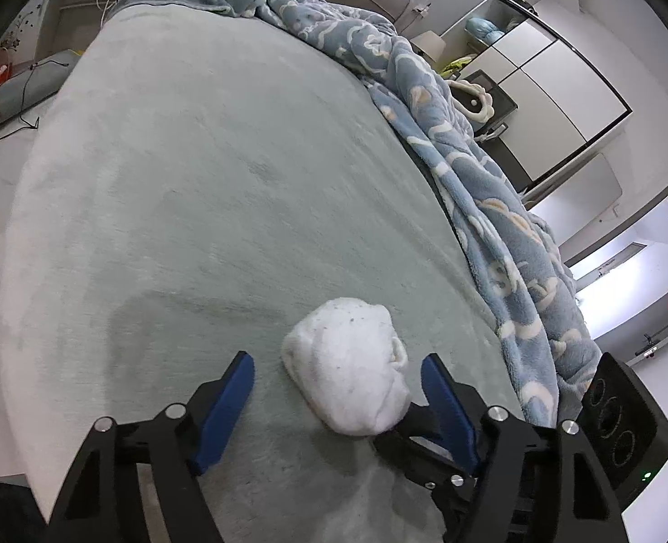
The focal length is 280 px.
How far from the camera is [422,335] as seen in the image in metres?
0.21

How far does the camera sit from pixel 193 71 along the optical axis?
8.50 inches

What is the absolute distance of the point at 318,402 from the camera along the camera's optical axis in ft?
0.38

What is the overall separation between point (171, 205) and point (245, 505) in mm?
158

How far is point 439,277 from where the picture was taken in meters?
0.28

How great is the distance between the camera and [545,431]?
64 mm

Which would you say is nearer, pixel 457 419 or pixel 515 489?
pixel 515 489

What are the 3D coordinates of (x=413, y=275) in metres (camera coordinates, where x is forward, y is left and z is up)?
(0.248, -0.073, -0.003)

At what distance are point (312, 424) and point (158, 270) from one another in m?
0.11

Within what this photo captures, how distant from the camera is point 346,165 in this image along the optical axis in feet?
0.92

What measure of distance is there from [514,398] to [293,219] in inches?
12.25

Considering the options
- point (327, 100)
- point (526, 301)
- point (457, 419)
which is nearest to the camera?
point (457, 419)

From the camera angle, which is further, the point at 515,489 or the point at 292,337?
the point at 292,337

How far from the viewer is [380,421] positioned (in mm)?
108

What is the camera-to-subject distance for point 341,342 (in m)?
0.12

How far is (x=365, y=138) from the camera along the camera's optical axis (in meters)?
0.36

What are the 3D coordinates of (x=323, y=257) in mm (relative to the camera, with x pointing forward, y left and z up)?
(188, 7, 9)

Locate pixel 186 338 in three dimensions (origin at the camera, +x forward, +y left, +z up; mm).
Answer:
(110, 66, -30)

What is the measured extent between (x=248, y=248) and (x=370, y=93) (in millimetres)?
614

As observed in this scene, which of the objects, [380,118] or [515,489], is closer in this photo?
[515,489]

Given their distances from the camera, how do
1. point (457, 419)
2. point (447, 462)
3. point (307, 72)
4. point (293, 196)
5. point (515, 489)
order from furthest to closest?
point (307, 72) → point (293, 196) → point (447, 462) → point (457, 419) → point (515, 489)

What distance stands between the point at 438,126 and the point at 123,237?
0.51 meters

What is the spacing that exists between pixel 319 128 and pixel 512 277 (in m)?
0.30
